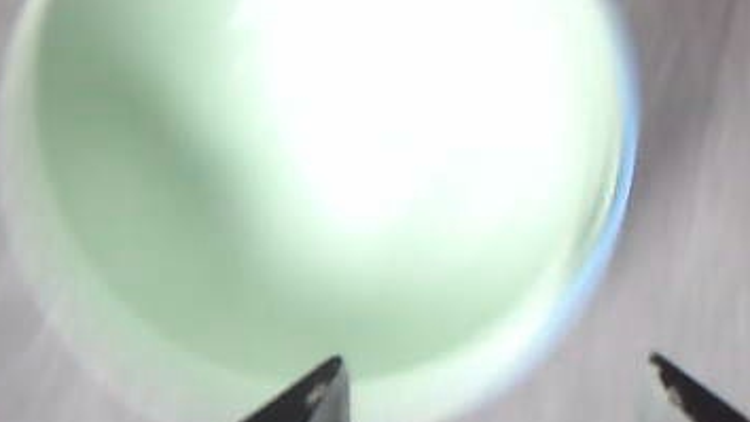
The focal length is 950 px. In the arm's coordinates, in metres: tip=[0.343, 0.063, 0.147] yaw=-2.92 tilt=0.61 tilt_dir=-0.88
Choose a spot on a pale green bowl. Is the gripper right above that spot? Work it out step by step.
Pale green bowl: pixel (318, 102)
Where the gripper would land: (642, 370)
Offset right in the image ≈ -0.086 m
Offset up in the image ≈ 0.074 m
Image right, in the arm's axes = (cos(yaw), sin(yaw)) = (cos(-2.92), sin(-2.92)) = (-0.976, -0.220)
Image up, in the arm's axes = (-sin(yaw), cos(yaw)) = (0.220, -0.976)
Move = offset right × image right + offset up × image up = -0.086 × (-0.976, -0.220) + 0.074 × (0.220, -0.976) = (0.100, -0.053) m
Target = tip + move = (0.343, 0.063) + (0.100, -0.053) = (0.443, 0.010) m
Length of the move = √(0.100² + (-0.053)²) = 0.113 m
Lined up (within 0.02 m)? 0.113 ≥ 0.02, so no
